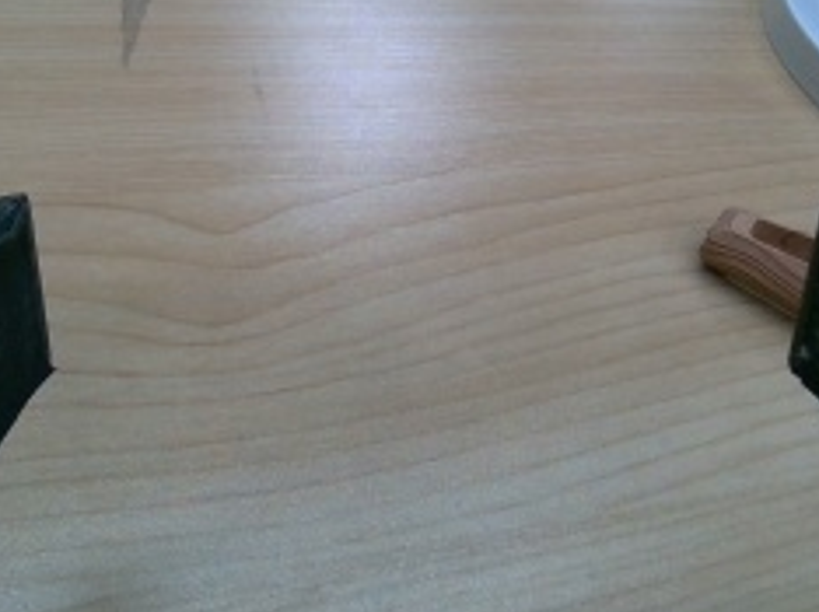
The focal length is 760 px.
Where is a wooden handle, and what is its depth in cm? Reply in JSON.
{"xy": [754, 253], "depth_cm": 16.0}
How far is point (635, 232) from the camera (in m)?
0.176
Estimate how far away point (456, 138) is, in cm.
19.7
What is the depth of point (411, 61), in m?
0.221
